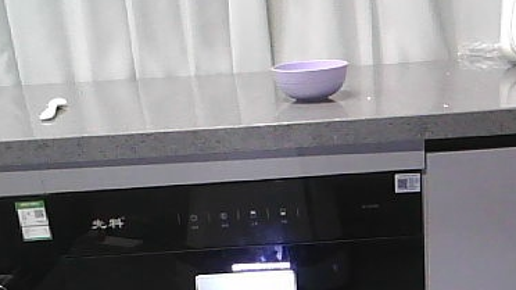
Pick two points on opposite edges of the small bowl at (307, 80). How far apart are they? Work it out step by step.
True span ≈ 11.4 cm
Opposite edges: (275, 80), (343, 80)
Span in the image = 343 − 275 = 68 px
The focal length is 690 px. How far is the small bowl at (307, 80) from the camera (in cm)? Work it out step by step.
Depth = focal length × true span / span in the image = 690 × 11.4 / 68 = 115.7 cm
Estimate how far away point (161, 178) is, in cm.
106.2
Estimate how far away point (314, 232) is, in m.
1.10
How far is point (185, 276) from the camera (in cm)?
112.3
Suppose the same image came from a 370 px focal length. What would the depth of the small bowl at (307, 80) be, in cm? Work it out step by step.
Depth = focal length × true span / span in the image = 370 × 11.4 / 68 = 62.0 cm
